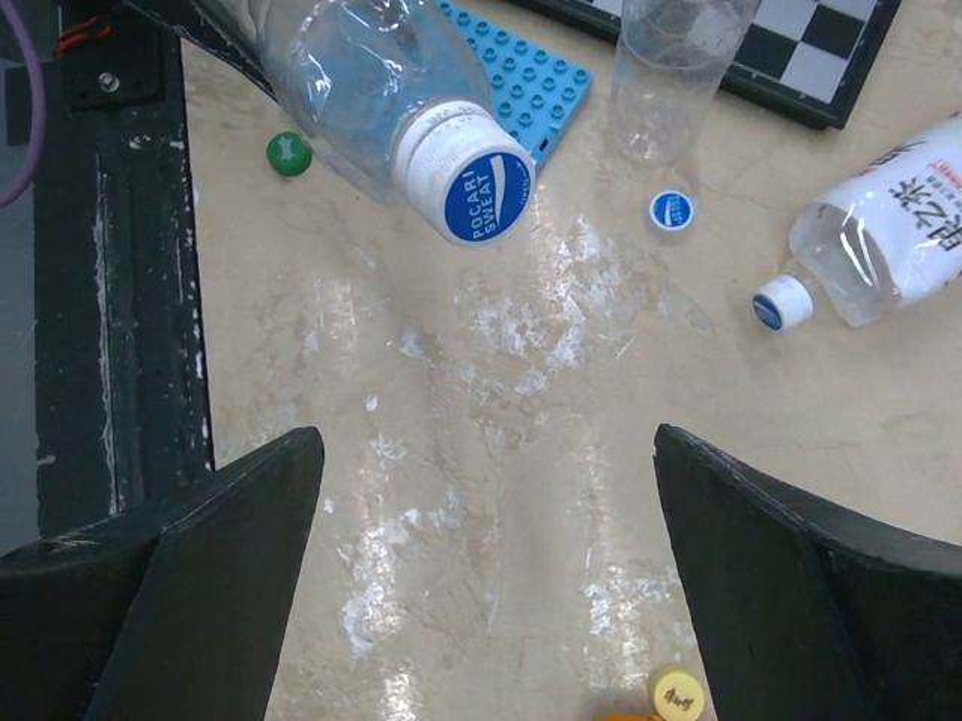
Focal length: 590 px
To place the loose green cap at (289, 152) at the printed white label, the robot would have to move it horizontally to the right in the image.
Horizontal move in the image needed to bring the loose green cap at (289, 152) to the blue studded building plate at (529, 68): right.
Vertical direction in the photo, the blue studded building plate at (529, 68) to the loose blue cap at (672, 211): down.
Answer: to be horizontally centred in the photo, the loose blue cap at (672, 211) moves left.
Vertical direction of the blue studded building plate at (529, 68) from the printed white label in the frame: up
